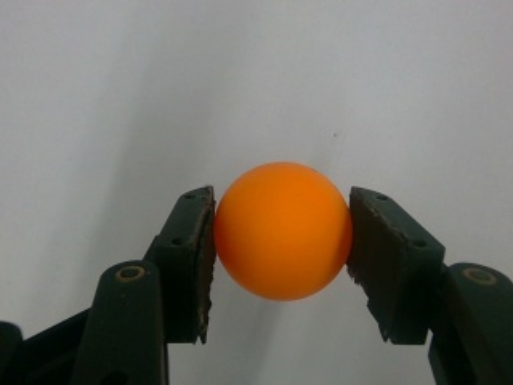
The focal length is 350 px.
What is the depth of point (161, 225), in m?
0.18
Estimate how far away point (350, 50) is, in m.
0.17
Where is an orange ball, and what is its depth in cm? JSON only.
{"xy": [282, 215], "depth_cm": 7.9}
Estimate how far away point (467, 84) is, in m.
0.17
